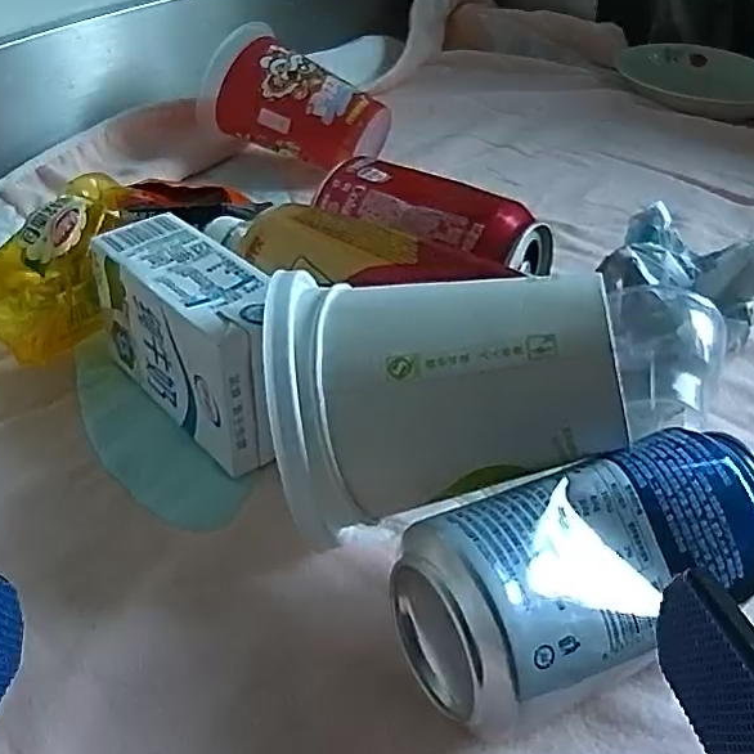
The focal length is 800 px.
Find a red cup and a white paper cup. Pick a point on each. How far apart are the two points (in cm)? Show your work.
Red cup: at (296, 102), depth ≈ 50.3 cm
White paper cup: at (438, 398), depth ≈ 21.5 cm
Offset in the image plane ≈ 18.5 cm
Depth offset = 50.3 - 21.5 = 28.8 cm
Straight-line distance = √(offset in the image plane² + depth offset²) = √(18.5² + 28.8²) = 34.2 cm
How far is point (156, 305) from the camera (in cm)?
29.5
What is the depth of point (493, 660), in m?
0.18
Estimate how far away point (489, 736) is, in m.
0.19
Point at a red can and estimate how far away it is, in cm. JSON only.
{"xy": [431, 218], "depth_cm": 35.5}
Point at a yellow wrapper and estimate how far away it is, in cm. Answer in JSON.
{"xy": [52, 269], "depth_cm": 34.2}
